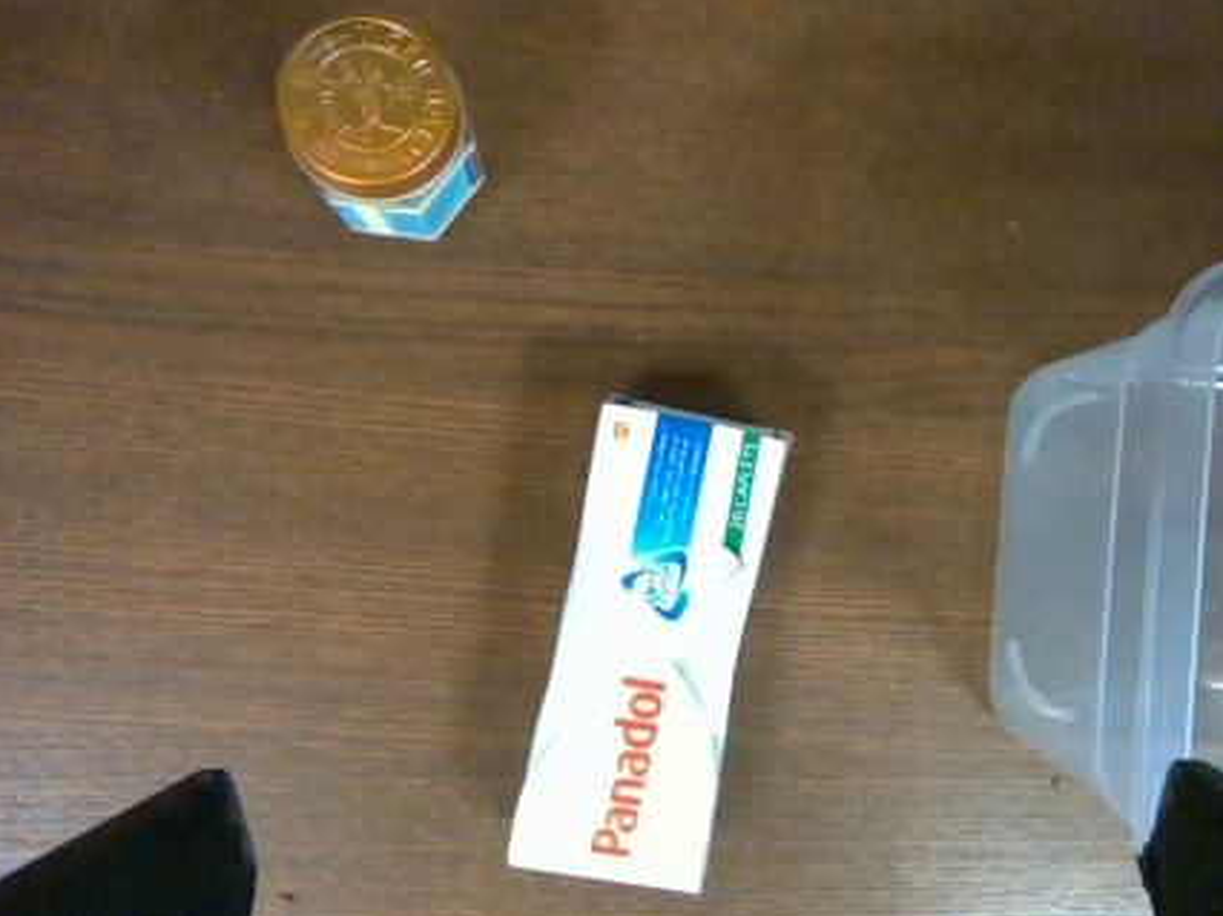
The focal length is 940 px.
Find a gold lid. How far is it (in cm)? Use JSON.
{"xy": [371, 107], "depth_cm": 20.6}
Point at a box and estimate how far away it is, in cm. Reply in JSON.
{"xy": [621, 791], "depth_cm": 23.5}
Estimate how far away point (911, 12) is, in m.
0.278
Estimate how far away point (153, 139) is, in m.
0.247
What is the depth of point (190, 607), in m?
0.247
